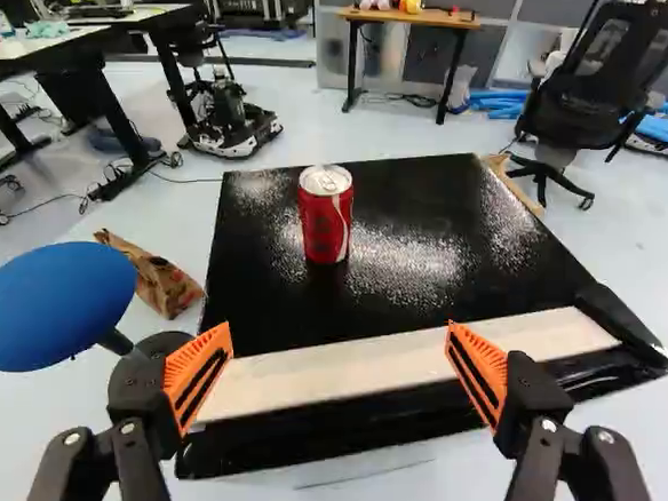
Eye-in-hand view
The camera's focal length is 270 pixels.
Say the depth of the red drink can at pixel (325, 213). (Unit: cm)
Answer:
about 29.1 cm
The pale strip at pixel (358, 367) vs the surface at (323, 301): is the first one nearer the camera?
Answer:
yes
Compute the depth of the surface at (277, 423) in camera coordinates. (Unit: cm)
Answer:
about 22.5 cm
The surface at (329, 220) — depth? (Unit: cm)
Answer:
about 29.7 cm
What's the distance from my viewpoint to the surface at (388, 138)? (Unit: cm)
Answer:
about 231.2 cm
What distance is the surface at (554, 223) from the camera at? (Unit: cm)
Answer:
about 162.3 cm
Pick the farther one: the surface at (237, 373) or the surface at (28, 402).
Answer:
the surface at (28, 402)
